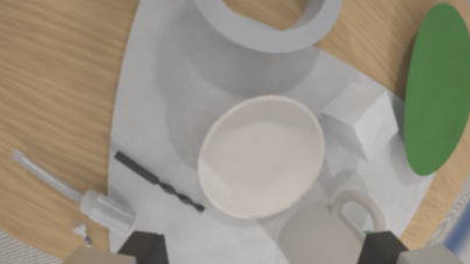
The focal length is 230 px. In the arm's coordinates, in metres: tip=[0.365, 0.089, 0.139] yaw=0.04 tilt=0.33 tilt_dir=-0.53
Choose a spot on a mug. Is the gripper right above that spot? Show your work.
Mug: at (329, 254)
Where the gripper would land: (223, 160)
Gap right in the picture ≈ 0.073 m
Gap up in the picture ≈ -0.066 m
Picture right, in the arm's axes = (cos(yaw), sin(yaw)) = (cos(0.04), sin(0.04)) = (0.999, 0.040)
Picture up, in the arm's axes = (-sin(yaw), cos(yaw)) = (-0.040, 0.999)
Move = gap right × picture right + gap up × picture up = 0.073 × (0.999, 0.040) + (-0.066) × (-0.040, 0.999) = (0.076, -0.063) m
New position = tip + move = (0.365, 0.089) + (0.076, -0.063) = (0.441, 0.026) m
Distance to move = √(0.076² + (-0.063)²) = 0.099 m
Lined up (within 0.02 m)? 0.099 ≥ 0.02, so no
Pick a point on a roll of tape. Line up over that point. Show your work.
Roll of tape: at (244, 33)
Where the gripper would land: (223, 160)
Gap right in the picture ≈ 0.008 m
Gap up in the picture ≈ 0.086 m
Picture right, in the arm's axes = (cos(yaw), sin(yaw)) = (cos(0.04), sin(0.04)) = (0.999, 0.040)
Picture up, in the arm's axes = (-sin(yaw), cos(yaw)) = (-0.040, 0.999)
Move = gap right × picture right + gap up × picture up = 0.008 × (0.999, 0.040) + 0.086 × (-0.040, 0.999) = (0.005, 0.086) m
New position = tip + move = (0.365, 0.089) + (0.005, 0.086) = (0.370, 0.175) m
Distance to move = √(0.005² + 0.086²) = 0.086 m
Already lined up (within 0.02 m)? 0.086 ≥ 0.02, so no
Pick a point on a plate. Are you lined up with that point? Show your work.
Plate: at (438, 89)
Where the gripper would land: (223, 160)
Gap right in the picture ≈ 0.281 m
Gap up in the picture ≈ 0.069 m
Picture right, in the arm's axes = (cos(yaw), sin(yaw)) = (cos(0.04), sin(0.04)) = (0.999, 0.040)
Picture up, in the arm's axes = (-sin(yaw), cos(yaw)) = (-0.040, 0.999)
Move = gap right × picture right + gap up × picture up = 0.281 × (0.999, 0.040) + 0.069 × (-0.040, 0.999) = (0.278, 0.080) m
New position = tip + move = (0.365, 0.089) + (0.278, 0.080) = (0.643, 0.169) m
Distance to move = √(0.278² + 0.080²) = 0.289 m
Lined up (within 0.02 m)? 0.289 ≥ 0.02, so no
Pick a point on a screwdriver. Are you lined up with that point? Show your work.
Screwdriver: at (88, 201)
Where the gripper would land: (223, 160)
Gap right in the picture ≈ -0.103 m
Gap up in the picture ≈ -0.017 m
Picture right, in the arm's axes = (cos(yaw), sin(yaw)) = (cos(0.04), sin(0.04)) = (0.999, 0.040)
Picture up, in the arm's axes = (-sin(yaw), cos(yaw)) = (-0.040, 0.999)
Move = gap right × picture right + gap up × picture up = -0.103 × (0.999, 0.040) + (-0.017) × (-0.040, 0.999) = (-0.102, -0.021) m
New position = tip + move = (0.365, 0.089) + (-0.102, -0.021) = (0.263, 0.068) m
Distance to move = √((-0.102)² + (-0.021)²) = 0.104 m
Lined up (within 0.02 m)? 0.104 ≥ 0.02, so no
